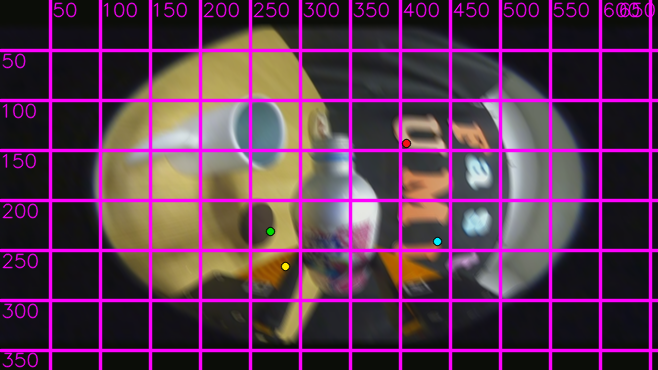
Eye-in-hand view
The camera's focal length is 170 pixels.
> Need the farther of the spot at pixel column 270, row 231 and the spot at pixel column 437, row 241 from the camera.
the spot at pixel column 437, row 241
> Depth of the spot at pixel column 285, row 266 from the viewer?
approximately 11.1 cm
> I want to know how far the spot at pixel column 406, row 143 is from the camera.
approximately 73.6 cm
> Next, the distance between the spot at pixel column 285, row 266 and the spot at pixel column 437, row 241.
approximately 83.6 cm
